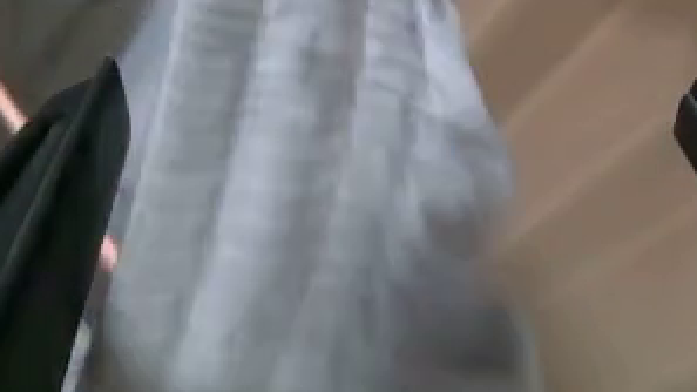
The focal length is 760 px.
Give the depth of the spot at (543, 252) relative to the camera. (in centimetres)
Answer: 84.1 centimetres
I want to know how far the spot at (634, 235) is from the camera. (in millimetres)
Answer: 761 millimetres
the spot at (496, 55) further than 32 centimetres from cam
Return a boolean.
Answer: True
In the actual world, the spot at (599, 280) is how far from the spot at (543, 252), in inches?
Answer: 2.6 inches
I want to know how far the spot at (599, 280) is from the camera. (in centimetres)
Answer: 82.0 centimetres
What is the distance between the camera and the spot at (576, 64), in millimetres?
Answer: 695 millimetres
